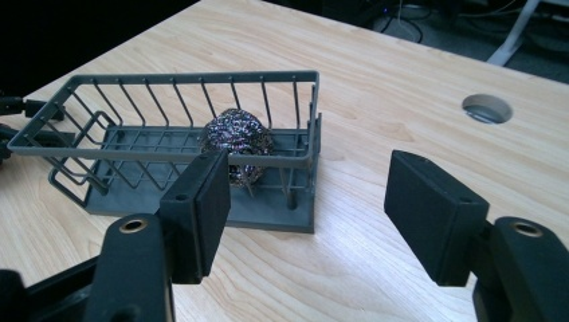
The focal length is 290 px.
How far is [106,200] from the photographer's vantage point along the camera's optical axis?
0.935ft

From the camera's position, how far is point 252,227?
263mm

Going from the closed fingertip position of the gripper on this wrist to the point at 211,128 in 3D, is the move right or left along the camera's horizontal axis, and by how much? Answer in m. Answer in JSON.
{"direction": "left", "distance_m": 0.061}

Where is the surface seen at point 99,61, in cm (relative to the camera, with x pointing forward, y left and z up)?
(48.6, 30.8, 17.0)

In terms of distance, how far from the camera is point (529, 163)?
27.3 cm

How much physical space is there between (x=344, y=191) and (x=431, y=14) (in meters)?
1.777

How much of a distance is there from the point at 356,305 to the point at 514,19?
1.920 m

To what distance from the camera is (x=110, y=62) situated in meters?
0.478

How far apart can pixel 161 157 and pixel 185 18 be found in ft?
1.484

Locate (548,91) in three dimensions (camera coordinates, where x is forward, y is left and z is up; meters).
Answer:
(0.325, -0.298, 0.079)

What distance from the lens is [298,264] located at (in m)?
0.240

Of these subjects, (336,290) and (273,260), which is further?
(273,260)

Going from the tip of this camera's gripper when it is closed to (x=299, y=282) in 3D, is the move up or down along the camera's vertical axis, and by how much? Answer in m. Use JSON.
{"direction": "down", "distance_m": 0.088}

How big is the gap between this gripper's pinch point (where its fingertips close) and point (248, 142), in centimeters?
10.0

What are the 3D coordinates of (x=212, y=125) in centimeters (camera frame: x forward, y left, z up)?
(21.2, 5.1, 2.6)

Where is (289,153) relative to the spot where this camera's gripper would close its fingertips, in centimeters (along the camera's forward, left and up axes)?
(15.5, 0.4, 1.6)

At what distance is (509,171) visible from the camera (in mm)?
270

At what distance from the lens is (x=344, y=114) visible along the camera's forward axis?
0.341 metres

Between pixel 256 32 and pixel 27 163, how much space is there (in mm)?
367

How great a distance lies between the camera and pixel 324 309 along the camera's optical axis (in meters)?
0.217

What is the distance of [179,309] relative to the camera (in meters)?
0.229

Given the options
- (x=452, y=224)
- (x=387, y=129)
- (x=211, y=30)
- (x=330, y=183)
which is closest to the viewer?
(x=452, y=224)

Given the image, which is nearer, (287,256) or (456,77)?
(287,256)

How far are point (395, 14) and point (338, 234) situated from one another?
176.4cm

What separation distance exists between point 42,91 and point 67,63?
1.069 ft

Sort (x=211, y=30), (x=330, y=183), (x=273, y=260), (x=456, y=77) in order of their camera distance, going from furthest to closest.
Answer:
(x=211, y=30)
(x=456, y=77)
(x=330, y=183)
(x=273, y=260)

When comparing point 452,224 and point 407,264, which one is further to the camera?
point 407,264
